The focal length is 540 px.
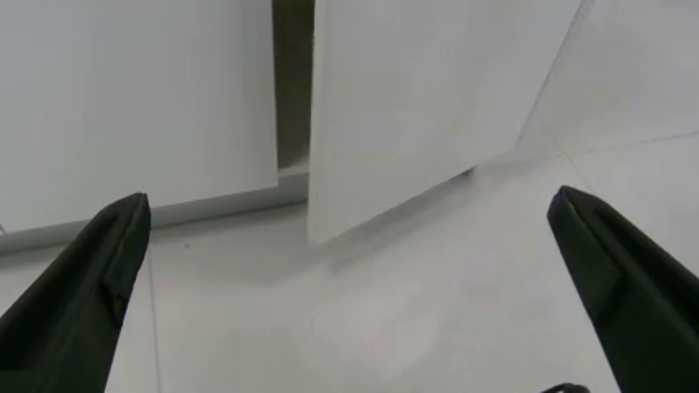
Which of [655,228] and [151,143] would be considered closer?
[151,143]

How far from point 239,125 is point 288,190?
0.224 metres

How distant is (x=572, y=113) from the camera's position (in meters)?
1.134

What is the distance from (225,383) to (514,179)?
62.2cm

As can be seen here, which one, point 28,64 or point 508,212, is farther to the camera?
point 508,212

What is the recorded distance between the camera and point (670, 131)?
112.1 cm

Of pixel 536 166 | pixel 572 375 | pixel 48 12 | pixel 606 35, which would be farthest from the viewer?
pixel 606 35

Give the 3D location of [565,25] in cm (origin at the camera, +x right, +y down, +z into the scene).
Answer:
(27.4, -21.7, 72.0)

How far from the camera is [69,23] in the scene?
0.519 meters

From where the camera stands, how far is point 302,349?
73.8cm

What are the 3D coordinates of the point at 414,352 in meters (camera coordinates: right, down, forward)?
(0.092, 0.223, 0.751)

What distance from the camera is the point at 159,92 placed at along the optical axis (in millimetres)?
609

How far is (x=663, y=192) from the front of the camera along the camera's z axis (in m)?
1.005

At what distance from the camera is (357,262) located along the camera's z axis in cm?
84.4

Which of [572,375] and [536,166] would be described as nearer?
[572,375]

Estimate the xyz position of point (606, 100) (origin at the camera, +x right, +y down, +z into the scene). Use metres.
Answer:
(0.537, -0.198, 1.175)

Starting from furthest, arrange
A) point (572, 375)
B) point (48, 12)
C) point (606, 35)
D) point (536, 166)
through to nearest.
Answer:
point (606, 35), point (536, 166), point (572, 375), point (48, 12)

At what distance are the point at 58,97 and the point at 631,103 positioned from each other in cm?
109.0

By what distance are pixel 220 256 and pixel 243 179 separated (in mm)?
151

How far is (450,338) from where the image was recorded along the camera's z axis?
30.37 inches

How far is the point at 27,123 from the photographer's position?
23.16 inches

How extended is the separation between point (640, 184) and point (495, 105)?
16.73 inches

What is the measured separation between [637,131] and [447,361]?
0.672 metres
